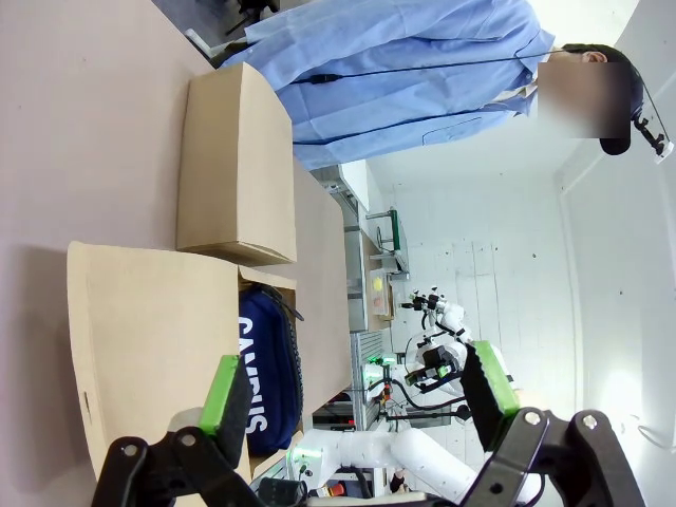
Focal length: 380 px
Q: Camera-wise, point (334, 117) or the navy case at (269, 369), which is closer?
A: the navy case at (269, 369)
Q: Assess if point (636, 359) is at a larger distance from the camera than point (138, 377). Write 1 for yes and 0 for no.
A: 1
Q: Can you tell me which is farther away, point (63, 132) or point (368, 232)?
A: point (368, 232)
